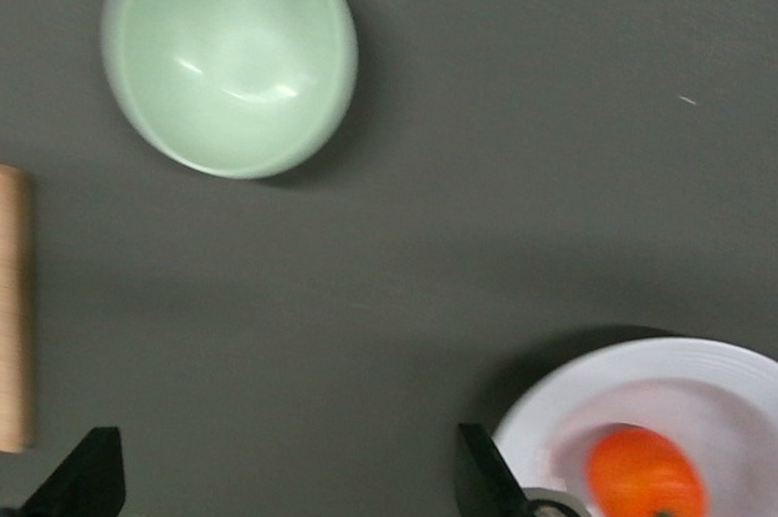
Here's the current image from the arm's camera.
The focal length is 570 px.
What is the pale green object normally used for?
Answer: Holding food
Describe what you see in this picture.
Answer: A pale green bowl, a white dish holding an orange fruit, and part of a light wooden object sit on a dark grey surface, with two black gripper fingers at the bottom edge.
Depth reading at the point near (675, 366) in inches? Format: JSON
Answer: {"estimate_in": 14.2}
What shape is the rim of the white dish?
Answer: The rim of the white dish is round.
Need to align with the orange near (644, 476): what's my horizontal and vertical correction in inches? Format: JSON Positive means right and down.
Answer: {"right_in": 8.5, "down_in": 4.0}
